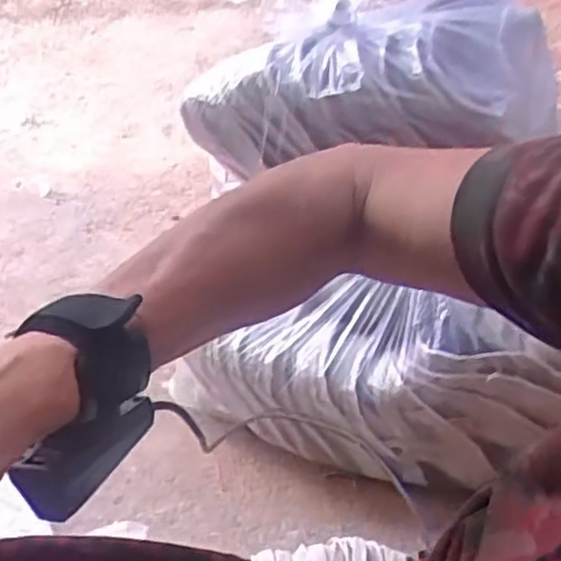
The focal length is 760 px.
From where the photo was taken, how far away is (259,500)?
36.64 inches

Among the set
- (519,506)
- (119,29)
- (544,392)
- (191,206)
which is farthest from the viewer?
(119,29)

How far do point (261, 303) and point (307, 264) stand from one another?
2.9 centimetres

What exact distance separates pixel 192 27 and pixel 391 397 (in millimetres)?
1706

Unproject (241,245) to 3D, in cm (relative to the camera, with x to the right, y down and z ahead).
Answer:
(-1.8, -1.6, 34.4)

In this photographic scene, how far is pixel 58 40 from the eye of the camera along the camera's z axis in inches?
87.65

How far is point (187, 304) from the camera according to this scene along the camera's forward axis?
32.6 cm

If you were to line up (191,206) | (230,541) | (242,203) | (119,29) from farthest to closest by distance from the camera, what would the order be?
(119,29) > (191,206) > (230,541) > (242,203)

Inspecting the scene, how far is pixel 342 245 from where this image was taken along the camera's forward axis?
373mm

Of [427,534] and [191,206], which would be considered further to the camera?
[191,206]

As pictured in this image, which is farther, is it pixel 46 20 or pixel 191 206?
pixel 46 20

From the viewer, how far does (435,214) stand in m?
0.368

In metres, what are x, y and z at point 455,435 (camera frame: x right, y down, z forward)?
(0.196, 0.174, 0.853)

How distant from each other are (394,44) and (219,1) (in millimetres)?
1640

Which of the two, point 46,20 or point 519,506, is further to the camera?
point 46,20

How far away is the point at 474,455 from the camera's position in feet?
2.900

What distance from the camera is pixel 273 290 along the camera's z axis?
366mm

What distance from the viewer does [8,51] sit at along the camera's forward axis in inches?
84.35

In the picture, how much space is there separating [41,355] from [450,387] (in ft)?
2.003

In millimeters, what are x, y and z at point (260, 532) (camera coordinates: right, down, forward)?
(-23, 304, 897)

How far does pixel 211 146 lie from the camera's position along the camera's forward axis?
0.961 meters

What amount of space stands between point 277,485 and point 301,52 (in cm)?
52.5

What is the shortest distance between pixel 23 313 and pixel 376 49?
0.765m
